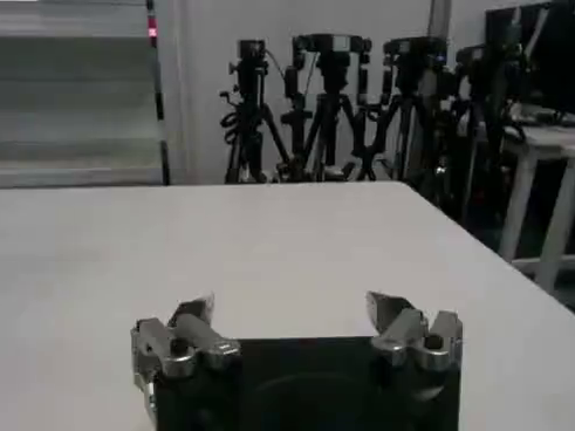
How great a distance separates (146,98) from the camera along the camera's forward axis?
53.11 inches

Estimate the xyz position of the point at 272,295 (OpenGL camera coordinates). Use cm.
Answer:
(-1.5, -8.1, -38.9)

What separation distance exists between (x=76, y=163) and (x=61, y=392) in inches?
38.50

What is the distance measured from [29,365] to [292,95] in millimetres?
1043

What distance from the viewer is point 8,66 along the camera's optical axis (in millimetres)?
1252

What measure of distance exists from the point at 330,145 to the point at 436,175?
1.142 ft

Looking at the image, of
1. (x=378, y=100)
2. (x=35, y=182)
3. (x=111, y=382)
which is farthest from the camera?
(x=378, y=100)

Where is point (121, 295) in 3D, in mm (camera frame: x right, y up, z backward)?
(-167, -80, -384)

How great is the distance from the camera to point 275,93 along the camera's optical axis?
1.603m

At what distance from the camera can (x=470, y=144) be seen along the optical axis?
1338mm

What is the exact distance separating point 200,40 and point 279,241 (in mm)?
1235

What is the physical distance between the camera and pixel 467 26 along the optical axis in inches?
67.06

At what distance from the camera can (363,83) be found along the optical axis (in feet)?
4.499

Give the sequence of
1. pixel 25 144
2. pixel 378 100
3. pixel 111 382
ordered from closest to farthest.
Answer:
pixel 111 382 → pixel 25 144 → pixel 378 100

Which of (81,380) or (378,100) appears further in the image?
(378,100)

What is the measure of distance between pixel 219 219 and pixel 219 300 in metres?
0.210

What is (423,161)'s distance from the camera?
1.277m

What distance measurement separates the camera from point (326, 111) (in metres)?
1.240

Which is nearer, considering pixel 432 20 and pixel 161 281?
pixel 161 281

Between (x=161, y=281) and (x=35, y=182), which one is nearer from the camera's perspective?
(x=161, y=281)

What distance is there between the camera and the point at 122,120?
53.62 inches

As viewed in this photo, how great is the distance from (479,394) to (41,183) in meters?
1.116

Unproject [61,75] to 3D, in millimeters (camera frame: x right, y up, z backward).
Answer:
(-754, 466, -1286)
